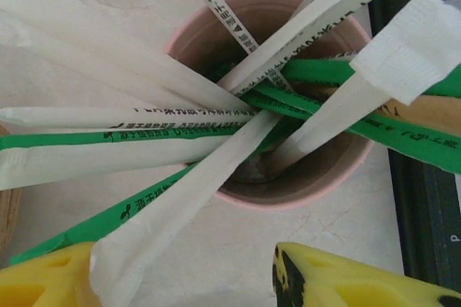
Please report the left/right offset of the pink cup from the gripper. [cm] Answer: Approximately 0.8 cm to the right.
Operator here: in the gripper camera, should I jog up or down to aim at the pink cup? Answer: Shift up, then it points at the pink cup.
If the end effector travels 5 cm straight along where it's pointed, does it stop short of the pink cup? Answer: Yes.
